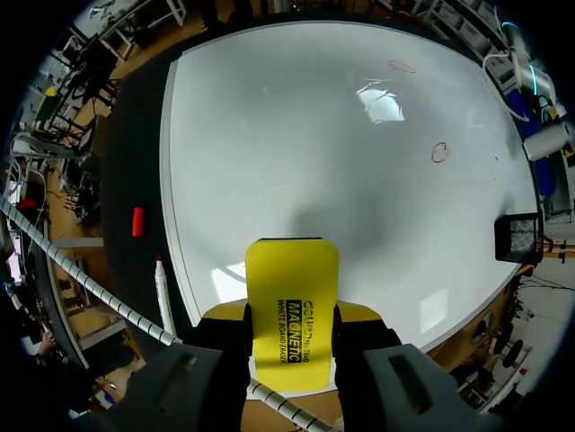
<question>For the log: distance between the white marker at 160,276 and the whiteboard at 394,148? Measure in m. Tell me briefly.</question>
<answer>Roughly 0.319m in a straight line.</answer>
